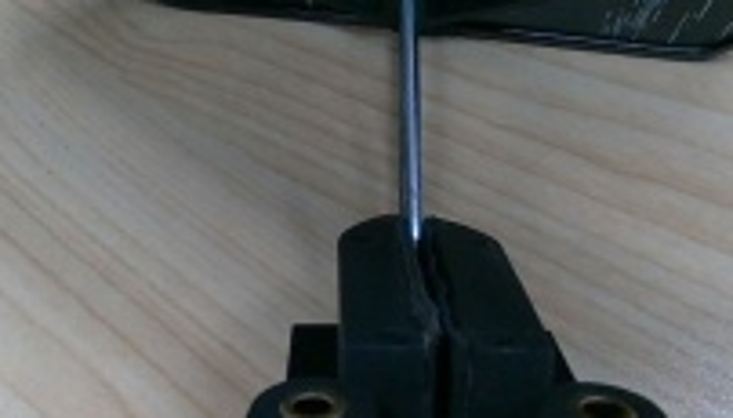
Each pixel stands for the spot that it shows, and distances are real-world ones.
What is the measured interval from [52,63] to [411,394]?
0.100 m

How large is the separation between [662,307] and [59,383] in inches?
3.45

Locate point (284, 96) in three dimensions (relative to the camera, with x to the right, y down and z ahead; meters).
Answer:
(-0.014, -0.019, 0.138)

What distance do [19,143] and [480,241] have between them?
81 millimetres

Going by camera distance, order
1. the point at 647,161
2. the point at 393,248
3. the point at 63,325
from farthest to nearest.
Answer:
the point at 647,161 > the point at 63,325 > the point at 393,248

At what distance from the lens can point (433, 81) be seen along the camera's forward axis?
0.141 m

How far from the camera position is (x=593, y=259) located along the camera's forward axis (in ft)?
0.399

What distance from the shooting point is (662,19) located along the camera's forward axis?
0.440ft

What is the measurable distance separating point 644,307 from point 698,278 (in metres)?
0.010

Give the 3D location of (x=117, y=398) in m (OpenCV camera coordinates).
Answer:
(-0.034, 0.026, 0.106)

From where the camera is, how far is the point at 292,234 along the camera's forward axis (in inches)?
4.81

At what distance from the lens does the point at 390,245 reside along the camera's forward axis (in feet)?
0.303

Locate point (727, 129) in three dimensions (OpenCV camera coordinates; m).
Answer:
(0.062, -0.013, 0.137)

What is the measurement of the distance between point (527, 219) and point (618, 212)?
0.015 m

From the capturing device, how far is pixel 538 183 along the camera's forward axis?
0.425 feet

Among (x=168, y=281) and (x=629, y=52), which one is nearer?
(x=168, y=281)

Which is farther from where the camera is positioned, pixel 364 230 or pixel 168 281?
pixel 168 281

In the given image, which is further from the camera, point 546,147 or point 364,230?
point 546,147

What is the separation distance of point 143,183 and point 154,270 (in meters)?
0.017

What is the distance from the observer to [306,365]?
84 mm

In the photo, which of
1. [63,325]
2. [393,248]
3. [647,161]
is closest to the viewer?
[393,248]

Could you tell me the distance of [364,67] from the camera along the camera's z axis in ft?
0.467

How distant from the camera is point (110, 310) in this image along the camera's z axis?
114 mm
